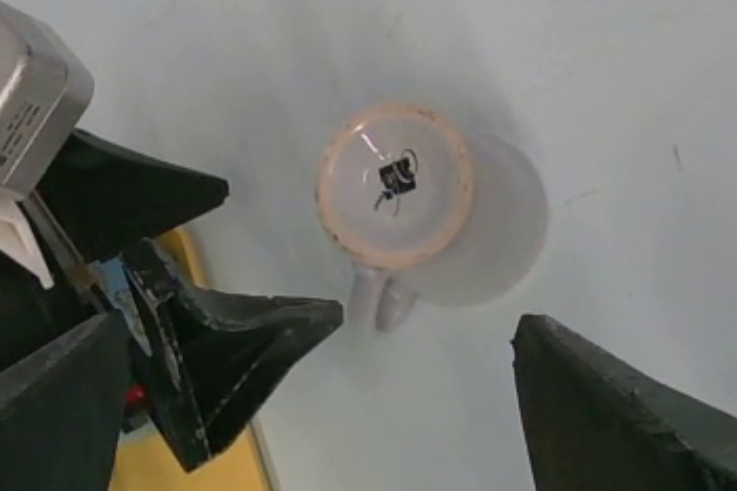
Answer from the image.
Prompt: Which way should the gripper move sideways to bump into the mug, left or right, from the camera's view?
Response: right

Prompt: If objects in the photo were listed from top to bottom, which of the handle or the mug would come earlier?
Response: the mug

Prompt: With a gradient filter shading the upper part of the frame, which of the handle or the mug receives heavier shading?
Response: the mug

